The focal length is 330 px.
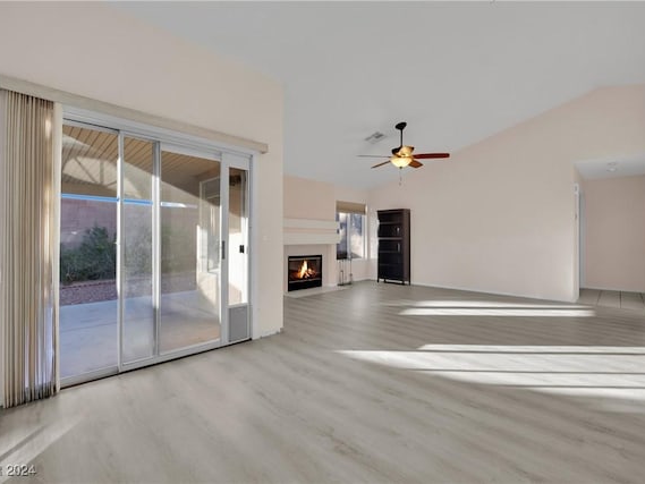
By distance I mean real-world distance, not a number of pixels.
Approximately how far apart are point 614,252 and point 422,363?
730 centimetres

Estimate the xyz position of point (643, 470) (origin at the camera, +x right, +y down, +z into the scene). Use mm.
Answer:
(1787, 1274, 1795)

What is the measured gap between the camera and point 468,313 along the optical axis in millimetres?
5634

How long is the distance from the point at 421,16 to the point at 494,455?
425 cm

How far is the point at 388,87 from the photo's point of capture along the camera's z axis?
5.12m

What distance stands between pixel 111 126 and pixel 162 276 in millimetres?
1509

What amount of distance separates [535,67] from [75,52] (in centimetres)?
601

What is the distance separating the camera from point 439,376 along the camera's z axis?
121 inches

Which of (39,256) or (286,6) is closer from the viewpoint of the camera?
(39,256)

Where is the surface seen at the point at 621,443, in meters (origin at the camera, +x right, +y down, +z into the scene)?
(1.88, 1.27, 2.04)

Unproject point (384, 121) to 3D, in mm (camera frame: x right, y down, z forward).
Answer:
(1153, -2205, 6098)

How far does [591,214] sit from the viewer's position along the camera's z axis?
313 inches

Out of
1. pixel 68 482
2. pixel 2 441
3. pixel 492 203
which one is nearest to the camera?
pixel 68 482

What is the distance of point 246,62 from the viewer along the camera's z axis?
4.09 metres

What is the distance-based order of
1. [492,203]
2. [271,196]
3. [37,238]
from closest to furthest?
1. [37,238]
2. [271,196]
3. [492,203]

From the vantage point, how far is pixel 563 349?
3791 millimetres

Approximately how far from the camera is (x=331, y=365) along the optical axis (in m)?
3.36

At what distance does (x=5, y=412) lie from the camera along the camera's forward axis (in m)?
2.53

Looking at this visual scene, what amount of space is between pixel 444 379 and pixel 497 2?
4.07 meters

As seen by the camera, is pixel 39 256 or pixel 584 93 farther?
pixel 584 93

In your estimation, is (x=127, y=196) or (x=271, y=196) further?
(x=271, y=196)

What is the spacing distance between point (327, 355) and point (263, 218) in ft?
6.21

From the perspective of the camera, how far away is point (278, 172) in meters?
4.51
